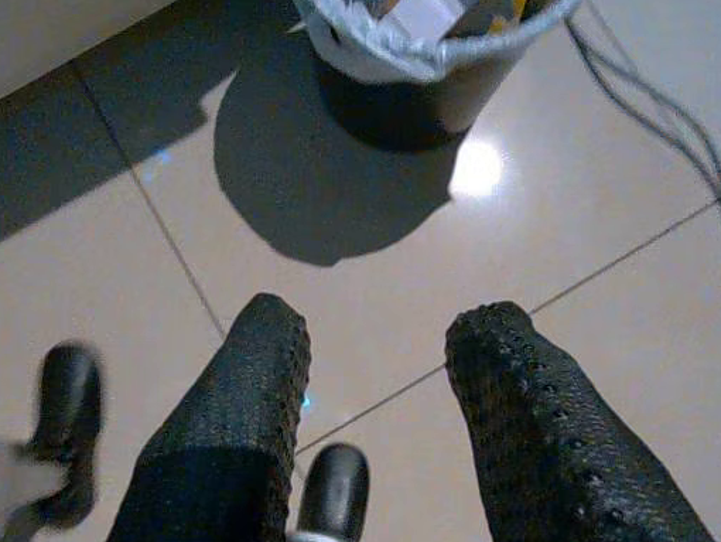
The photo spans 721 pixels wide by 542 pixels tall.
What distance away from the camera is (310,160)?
0.68 m

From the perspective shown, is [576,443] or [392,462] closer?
[576,443]

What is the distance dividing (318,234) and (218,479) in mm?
607

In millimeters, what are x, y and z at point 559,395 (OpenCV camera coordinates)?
(24, 15, 70)

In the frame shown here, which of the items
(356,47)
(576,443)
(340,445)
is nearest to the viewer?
(576,443)

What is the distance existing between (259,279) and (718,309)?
52.5 centimetres

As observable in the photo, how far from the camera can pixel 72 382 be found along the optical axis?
1.883ft

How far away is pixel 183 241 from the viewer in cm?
65.8

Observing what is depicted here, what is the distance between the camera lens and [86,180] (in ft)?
2.21

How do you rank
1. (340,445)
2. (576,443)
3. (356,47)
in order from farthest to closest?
(340,445)
(356,47)
(576,443)

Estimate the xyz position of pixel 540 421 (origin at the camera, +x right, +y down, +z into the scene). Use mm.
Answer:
(22, 18, 69)

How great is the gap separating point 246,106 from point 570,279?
1.412ft

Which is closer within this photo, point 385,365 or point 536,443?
point 536,443

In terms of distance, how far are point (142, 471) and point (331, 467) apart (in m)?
0.56

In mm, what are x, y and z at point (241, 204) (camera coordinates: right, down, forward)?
(-140, -78, 664)

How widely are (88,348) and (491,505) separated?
623 millimetres

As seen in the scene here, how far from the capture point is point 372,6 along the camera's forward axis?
0.47 meters

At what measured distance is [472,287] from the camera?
2.159 feet

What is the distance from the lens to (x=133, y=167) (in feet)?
2.18

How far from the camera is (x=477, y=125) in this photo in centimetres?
68.8

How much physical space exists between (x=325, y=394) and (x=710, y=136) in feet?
1.79

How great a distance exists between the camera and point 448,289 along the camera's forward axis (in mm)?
661
